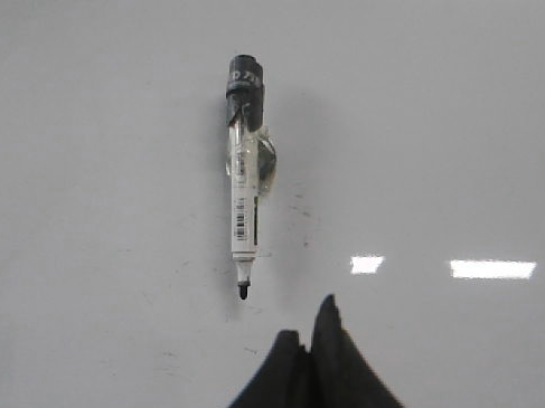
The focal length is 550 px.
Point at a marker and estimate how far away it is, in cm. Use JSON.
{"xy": [244, 190], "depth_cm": 30.6}
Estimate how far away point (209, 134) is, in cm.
33.4
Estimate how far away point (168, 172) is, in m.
0.33
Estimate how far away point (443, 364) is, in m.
0.31
